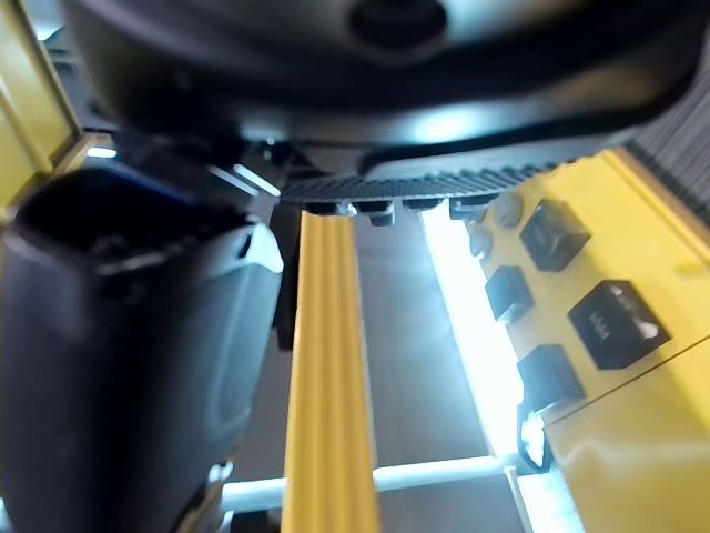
### How far does the spot at column 647, row 28 lie from the point of view of this shot (m)? No need to be exact.
0.04 m

### Is it the spot at column 354, row 393 or the spot at column 208, row 429 that's farther from the camera?
The spot at column 354, row 393

### please estimate depth for the spot at column 577, row 396
(Unit: m) No need to be exact.
0.65 m

### So how far away from us is the spot at column 617, row 494 in this picture (m)? No need to be exact.
0.57 m

